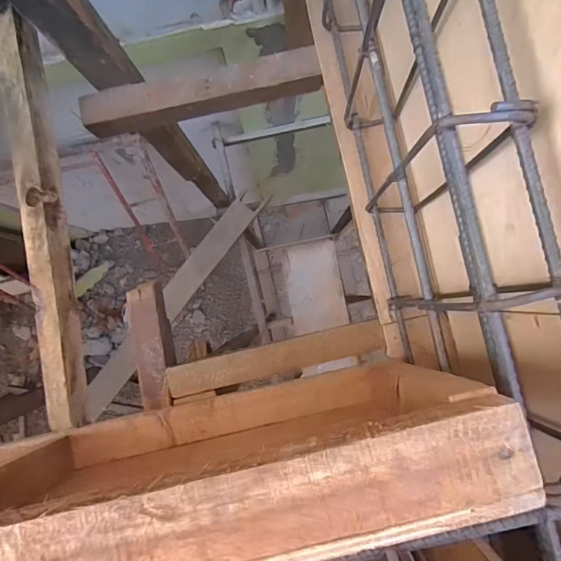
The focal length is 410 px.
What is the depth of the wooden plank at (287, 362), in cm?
67.6
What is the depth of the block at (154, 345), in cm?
70.3
